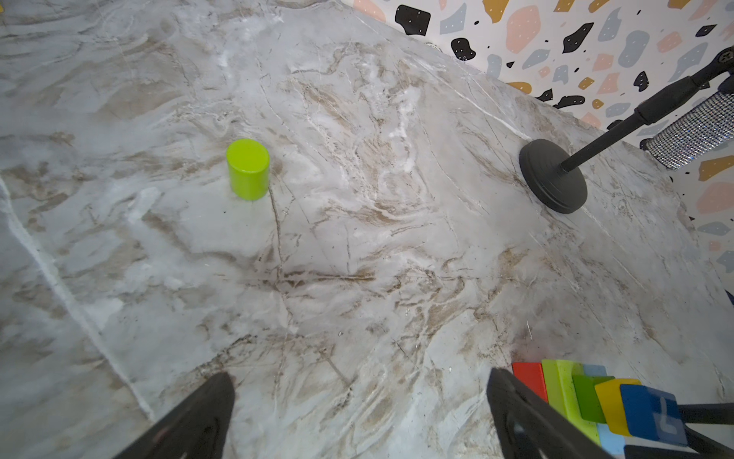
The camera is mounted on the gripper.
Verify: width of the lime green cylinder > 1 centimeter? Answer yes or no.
Yes.
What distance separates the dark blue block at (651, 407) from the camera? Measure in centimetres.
16.8
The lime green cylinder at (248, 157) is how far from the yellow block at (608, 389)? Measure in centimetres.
30.7
